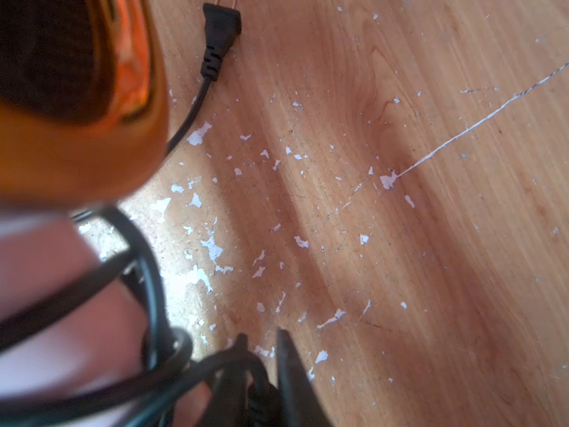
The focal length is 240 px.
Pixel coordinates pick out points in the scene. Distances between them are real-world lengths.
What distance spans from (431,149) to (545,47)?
0.415 ft

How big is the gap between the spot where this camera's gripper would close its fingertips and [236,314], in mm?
71

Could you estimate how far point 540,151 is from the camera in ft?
0.654

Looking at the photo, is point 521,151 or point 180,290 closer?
point 180,290

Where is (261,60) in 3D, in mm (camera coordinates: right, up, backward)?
(-18, 107, -176)

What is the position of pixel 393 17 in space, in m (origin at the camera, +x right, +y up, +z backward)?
(0.084, 0.142, -0.192)

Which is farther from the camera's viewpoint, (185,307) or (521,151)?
(521,151)

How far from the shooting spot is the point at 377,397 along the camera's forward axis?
0.170 meters

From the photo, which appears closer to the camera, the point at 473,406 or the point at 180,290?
the point at 180,290

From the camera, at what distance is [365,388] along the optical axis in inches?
6.65

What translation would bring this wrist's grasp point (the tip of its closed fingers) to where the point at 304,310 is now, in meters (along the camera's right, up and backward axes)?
(0.021, -0.013, -0.071)

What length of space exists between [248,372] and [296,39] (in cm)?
20.1

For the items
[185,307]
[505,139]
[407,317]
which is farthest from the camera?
[505,139]

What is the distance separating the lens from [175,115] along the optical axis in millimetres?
164

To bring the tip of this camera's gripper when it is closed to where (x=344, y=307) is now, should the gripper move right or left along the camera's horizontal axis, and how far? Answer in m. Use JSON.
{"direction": "right", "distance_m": 0.049}

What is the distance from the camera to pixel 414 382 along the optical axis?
174 millimetres

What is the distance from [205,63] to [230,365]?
0.171 metres

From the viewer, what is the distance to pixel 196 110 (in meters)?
0.164

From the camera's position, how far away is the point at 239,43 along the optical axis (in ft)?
0.572

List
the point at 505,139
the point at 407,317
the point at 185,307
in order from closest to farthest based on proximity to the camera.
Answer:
the point at 185,307 → the point at 407,317 → the point at 505,139

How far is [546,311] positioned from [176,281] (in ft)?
0.859

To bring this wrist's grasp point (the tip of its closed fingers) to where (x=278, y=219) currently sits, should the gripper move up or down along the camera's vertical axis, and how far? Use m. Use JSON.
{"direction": "up", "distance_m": 0.045}

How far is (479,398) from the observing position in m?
0.179

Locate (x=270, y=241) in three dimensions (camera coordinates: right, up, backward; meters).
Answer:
(-0.011, -0.018, -0.167)

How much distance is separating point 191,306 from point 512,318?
226 millimetres

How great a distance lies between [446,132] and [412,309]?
124 millimetres

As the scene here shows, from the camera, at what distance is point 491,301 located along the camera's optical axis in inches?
7.30
